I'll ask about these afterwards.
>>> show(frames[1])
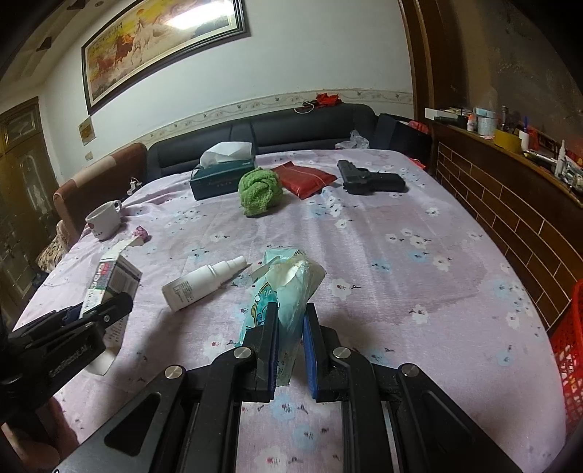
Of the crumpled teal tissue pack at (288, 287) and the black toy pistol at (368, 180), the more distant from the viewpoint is the black toy pistol.
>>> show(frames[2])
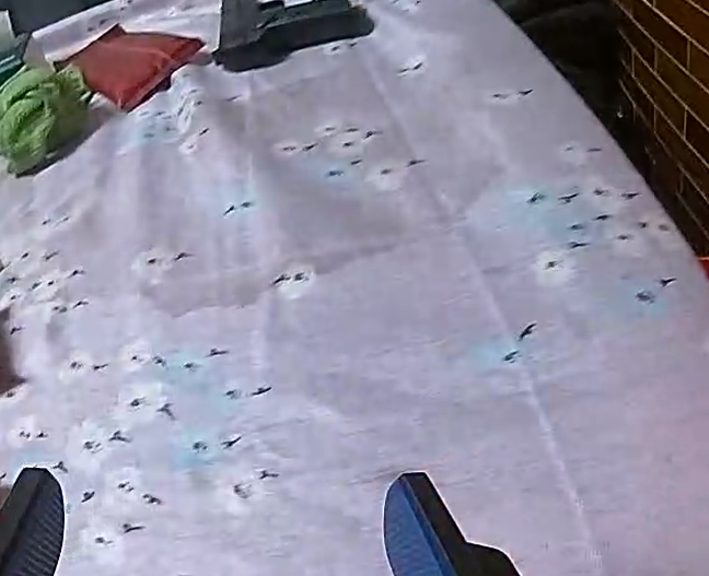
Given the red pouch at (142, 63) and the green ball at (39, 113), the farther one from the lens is the red pouch.
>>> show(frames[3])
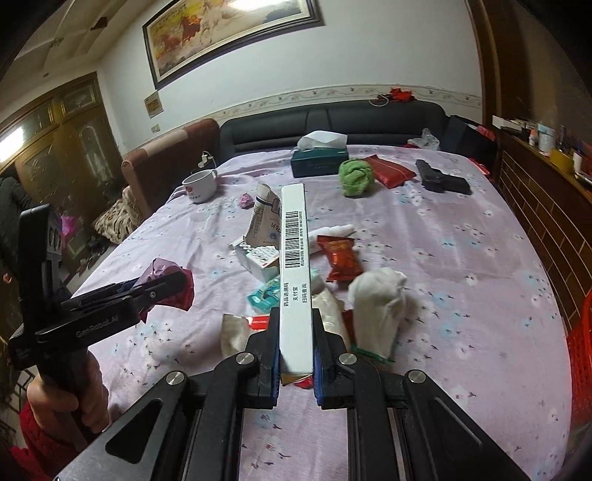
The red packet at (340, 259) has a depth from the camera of 26 centimetres.
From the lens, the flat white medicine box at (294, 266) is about 11 centimetres away.
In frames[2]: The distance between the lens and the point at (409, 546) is 11 centimetres.
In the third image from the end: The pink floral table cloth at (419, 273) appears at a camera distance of 21 centimetres.
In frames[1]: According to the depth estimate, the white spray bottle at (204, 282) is 22 centimetres from the camera.
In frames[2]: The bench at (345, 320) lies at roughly 28 centimetres from the camera.
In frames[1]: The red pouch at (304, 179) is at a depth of 41 centimetres.
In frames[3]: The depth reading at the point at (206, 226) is 44 centimetres.
